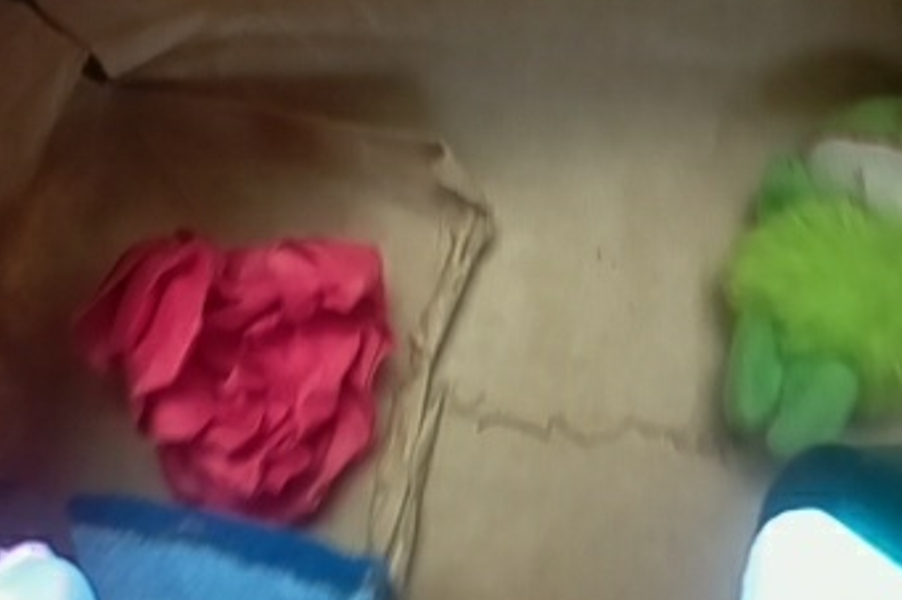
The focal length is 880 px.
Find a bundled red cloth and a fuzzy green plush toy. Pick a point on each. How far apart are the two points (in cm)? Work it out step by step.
Bundled red cloth: at (249, 363), depth ≈ 16.7 cm
Fuzzy green plush toy: at (847, 281), depth ≈ 15.9 cm
Offset in the image plane ≈ 11.3 cm
Depth offset = 16.7 - 15.9 = 0.8 cm
Distance = √(offset in the image plane² + depth offset²) = √(11.3² + 0.8²) = 11.3 cm
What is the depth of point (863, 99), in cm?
17.8
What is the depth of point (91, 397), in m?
0.194
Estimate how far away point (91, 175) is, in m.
0.202
